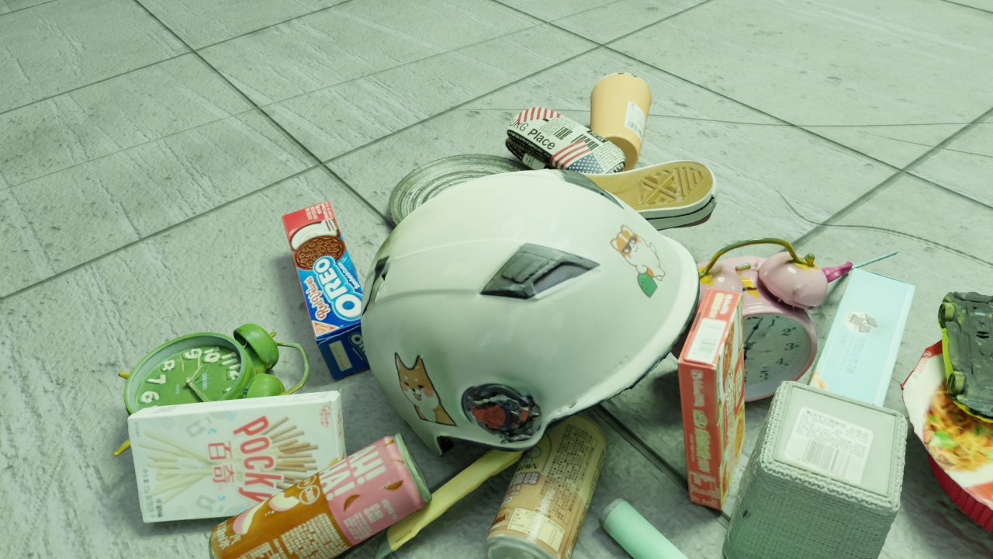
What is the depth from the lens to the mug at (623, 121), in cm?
87.9
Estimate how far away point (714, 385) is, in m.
0.491
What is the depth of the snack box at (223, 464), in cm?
54.5
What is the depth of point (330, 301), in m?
0.679
